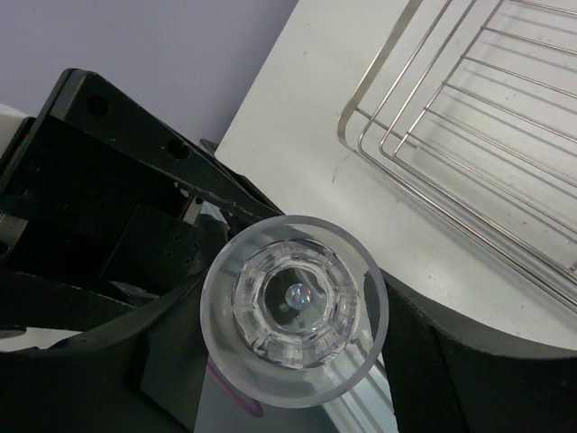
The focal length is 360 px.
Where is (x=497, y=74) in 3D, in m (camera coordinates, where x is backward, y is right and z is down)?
(-0.347, 0.199, -0.146)

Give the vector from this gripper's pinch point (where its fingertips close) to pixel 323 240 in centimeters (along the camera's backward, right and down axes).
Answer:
(2.6, 1.1, -1.2)

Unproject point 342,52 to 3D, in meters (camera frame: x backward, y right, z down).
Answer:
(-0.484, 0.064, -0.232)

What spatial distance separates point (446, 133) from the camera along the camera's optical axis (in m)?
0.373

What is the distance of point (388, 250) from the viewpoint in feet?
1.312

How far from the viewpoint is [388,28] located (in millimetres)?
438

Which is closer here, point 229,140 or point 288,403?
point 288,403

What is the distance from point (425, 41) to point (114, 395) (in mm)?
441

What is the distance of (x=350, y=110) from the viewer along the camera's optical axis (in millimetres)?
332

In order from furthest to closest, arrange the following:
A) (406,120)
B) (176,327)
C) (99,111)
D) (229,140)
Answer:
(229,140)
(406,120)
(99,111)
(176,327)

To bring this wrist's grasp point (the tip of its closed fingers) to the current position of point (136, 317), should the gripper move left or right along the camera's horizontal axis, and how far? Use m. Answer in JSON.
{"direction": "left", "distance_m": 0.039}

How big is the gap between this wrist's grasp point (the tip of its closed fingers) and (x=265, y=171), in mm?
421

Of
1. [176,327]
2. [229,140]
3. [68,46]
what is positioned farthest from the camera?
[229,140]

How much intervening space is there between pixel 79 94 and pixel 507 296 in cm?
34.8

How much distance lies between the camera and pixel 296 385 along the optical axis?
0.108m

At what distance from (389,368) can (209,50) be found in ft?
1.932

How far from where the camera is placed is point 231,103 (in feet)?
2.155

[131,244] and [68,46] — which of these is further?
[68,46]

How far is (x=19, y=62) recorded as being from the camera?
18.02 inches

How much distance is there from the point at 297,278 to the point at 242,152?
1.664ft

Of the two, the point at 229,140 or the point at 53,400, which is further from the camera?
the point at 229,140

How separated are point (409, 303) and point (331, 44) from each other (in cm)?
48.5

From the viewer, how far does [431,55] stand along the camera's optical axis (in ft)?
1.298

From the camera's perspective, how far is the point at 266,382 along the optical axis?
0.355ft

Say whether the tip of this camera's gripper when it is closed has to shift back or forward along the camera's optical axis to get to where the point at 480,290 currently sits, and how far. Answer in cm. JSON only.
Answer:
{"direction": "forward", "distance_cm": 18.2}

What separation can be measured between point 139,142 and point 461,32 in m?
0.379

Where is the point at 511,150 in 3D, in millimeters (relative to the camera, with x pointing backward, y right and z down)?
(-330, 203, -68)
